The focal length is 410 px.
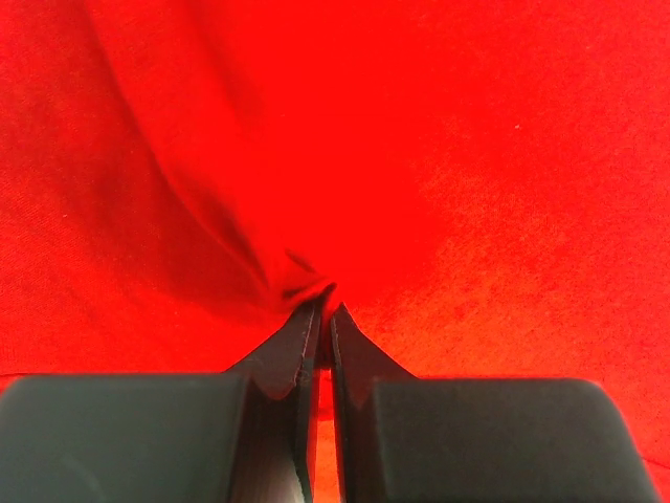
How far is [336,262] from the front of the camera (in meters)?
0.15

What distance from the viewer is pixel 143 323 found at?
0.15 meters

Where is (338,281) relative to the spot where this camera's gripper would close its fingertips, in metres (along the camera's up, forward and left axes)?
(0.009, 0.001, -0.006)

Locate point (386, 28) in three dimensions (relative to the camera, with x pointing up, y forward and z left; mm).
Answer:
(59, 107, -16)

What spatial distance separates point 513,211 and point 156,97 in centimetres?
11.8

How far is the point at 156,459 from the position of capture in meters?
0.03

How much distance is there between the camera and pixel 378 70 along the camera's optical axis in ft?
0.37

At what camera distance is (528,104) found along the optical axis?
12.2 cm

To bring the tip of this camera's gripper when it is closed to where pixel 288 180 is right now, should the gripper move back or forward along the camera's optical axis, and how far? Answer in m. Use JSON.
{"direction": "back", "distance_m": 0.022}

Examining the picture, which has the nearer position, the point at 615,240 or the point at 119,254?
the point at 119,254

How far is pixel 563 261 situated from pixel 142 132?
153 millimetres

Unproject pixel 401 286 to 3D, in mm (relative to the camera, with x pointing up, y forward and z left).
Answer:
(-12, 155, -28)

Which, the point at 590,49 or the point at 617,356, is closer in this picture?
the point at 590,49

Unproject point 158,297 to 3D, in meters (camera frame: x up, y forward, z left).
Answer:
(-0.015, 0.143, 0.059)

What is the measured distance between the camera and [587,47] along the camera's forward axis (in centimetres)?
11.6

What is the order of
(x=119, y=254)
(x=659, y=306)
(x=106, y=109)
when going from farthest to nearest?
(x=659, y=306)
(x=119, y=254)
(x=106, y=109)

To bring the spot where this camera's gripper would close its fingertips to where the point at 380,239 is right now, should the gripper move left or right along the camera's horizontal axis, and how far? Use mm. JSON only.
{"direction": "right", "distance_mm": 20}

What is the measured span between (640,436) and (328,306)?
223 mm

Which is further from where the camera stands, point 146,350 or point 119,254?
point 146,350

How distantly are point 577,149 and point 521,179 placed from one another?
0.064 feet

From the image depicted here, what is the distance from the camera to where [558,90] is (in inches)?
4.77

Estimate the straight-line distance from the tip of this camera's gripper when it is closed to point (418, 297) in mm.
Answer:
38

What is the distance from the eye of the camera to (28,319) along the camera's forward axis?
0.461ft

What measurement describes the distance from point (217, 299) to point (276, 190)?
0.154 ft

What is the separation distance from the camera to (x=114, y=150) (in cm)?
11.5

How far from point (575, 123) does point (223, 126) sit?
10.8cm

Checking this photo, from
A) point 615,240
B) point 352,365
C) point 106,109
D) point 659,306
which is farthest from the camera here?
point 659,306
